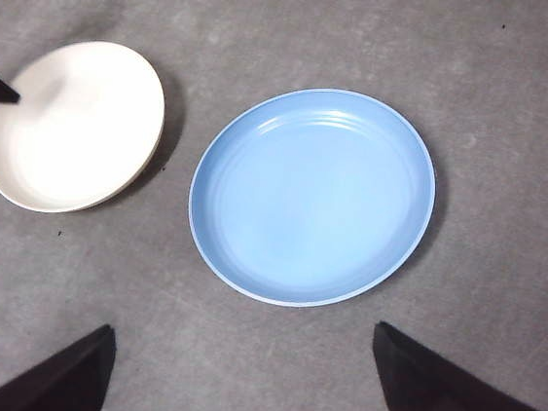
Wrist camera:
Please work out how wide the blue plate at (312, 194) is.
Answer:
Around 199 millimeters.
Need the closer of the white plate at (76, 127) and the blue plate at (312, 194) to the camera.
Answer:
The blue plate.
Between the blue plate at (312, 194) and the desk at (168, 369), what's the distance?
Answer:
Around 189 millimeters.
